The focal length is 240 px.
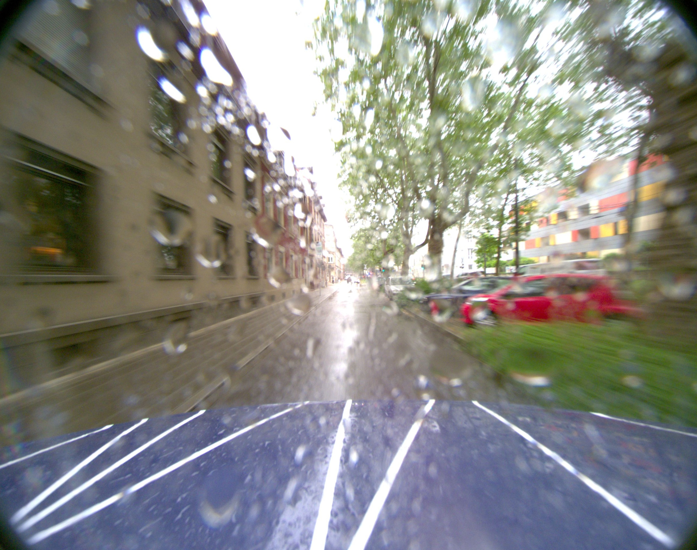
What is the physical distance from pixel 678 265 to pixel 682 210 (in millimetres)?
646

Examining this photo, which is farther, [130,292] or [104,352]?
[130,292]

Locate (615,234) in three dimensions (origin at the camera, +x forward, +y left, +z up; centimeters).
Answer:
(2536, -2749, 448)

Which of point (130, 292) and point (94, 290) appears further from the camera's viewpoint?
point (130, 292)

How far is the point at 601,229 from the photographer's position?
26.7 m

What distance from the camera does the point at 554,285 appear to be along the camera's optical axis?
6.54 meters

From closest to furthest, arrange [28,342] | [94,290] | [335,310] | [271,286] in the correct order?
[28,342] < [94,290] < [335,310] < [271,286]

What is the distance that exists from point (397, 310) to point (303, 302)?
6.44m

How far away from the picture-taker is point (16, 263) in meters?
3.41

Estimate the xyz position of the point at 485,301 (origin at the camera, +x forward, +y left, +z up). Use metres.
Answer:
(6.17, -3.41, -0.60)

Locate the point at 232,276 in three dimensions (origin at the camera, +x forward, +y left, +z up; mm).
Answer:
(9197, 4403, 56)

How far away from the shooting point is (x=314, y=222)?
96.7 feet

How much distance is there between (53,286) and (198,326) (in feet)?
11.8

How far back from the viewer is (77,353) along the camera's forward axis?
13.0ft

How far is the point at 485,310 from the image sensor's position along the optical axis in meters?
6.23

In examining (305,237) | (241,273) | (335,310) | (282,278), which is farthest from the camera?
(305,237)

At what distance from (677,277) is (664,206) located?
2.85 feet

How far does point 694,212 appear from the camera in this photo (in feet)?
9.28

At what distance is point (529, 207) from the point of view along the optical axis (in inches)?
759

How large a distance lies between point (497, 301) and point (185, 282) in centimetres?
805

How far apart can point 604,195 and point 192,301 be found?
3841 cm

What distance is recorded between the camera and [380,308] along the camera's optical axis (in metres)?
11.7

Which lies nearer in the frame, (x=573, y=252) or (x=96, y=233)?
(x=96, y=233)
